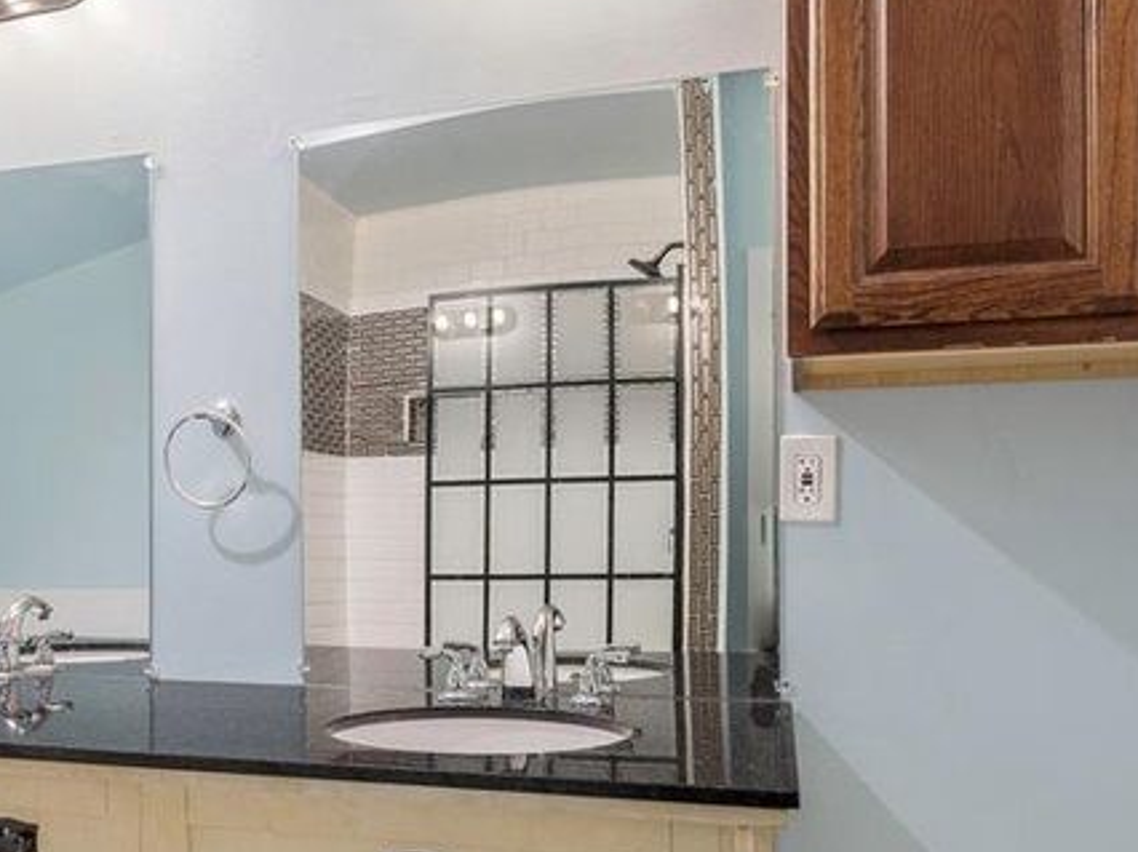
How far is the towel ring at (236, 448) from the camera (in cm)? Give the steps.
Edges: (213, 400), (213, 513)
Physical size ≈ 19.2 cm
Size in the image = 513 − 400 = 113 px
Focal length ≈ 1100 px
Distance = focal length × physical size / size in the image = 1100 × 19.2 / 113 = 186.9 cm
